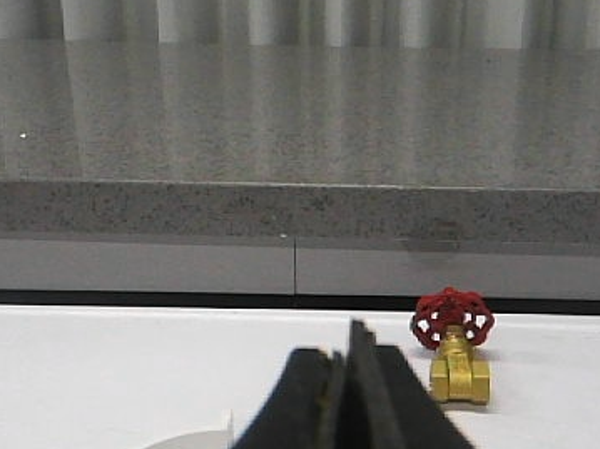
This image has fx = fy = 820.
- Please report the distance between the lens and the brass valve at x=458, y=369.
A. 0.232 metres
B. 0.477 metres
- B
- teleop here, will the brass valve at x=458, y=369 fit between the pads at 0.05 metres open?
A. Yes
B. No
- A
